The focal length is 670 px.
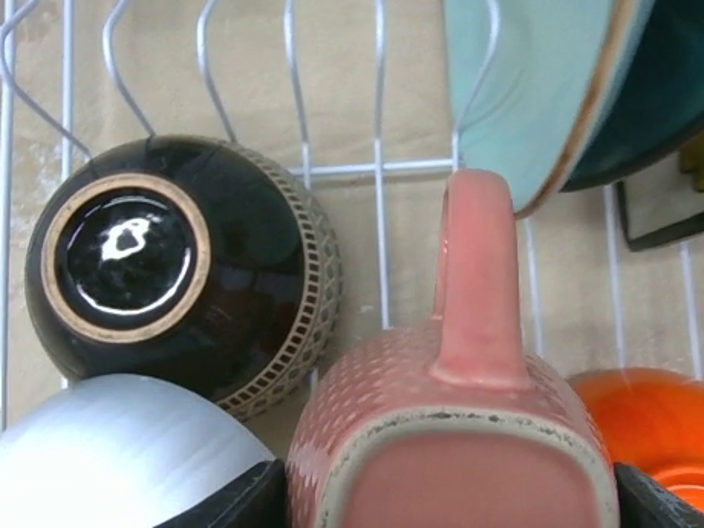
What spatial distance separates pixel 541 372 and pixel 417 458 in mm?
29

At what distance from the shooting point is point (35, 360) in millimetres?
313

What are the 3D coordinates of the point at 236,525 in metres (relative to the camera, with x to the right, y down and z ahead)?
(-0.017, 0.039, 0.100)

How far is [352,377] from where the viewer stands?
0.12m

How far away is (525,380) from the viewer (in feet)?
0.35

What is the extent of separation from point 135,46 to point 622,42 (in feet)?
0.86

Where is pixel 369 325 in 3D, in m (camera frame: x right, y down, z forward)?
(0.008, 0.027, 0.288)

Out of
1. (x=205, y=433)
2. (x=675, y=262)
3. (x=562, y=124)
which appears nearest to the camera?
(x=562, y=124)

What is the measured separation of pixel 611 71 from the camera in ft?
0.43

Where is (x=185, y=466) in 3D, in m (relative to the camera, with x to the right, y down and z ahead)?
(-0.043, 0.054, 0.182)

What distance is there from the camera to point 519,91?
0.21 m

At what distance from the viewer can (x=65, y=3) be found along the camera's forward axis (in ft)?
1.12

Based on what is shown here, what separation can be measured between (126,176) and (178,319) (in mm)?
48

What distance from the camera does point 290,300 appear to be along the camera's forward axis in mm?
231

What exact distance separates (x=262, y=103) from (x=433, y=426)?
0.795 ft

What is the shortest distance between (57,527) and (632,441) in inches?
6.42

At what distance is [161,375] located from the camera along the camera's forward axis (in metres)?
0.22

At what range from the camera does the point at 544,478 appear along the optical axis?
0.10 meters

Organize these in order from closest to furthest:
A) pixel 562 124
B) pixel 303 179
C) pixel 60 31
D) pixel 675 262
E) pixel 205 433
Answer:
pixel 562 124 < pixel 205 433 < pixel 675 262 < pixel 303 179 < pixel 60 31

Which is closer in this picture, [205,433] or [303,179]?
[205,433]

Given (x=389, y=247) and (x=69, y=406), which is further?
(x=389, y=247)

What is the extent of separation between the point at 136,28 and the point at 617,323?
0.844 feet
